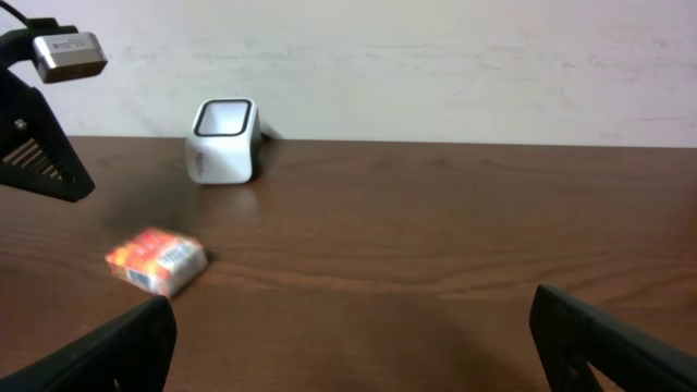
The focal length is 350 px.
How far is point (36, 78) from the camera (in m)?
0.60
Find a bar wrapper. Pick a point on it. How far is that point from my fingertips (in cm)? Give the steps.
Where the fingertips would meet: at (344, 324), depth ≈ 9.5 cm
Bar wrapper: at (158, 260), depth ≈ 31.2 cm
Ahead = object depth - fingertip depth = 31.2 - 9.5 = 21.7 cm
Right of the fingertips ≈ -16.6 cm
Down from the fingertips ≈ 2.4 cm
Straight-line distance = sqrt(ahead^2 + right^2 + down^2) = sqrt(21.7^2 + (-16.6)^2 + 2.4^2) = 27.4 cm
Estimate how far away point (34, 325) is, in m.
0.29
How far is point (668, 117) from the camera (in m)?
0.54
